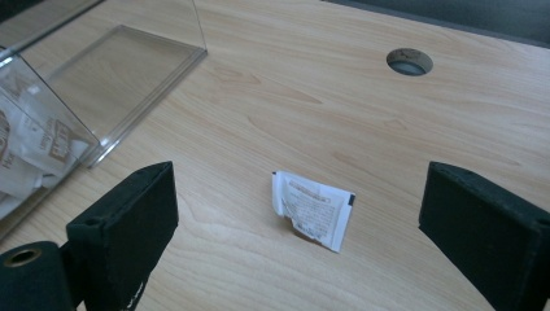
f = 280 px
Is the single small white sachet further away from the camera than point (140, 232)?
Yes.
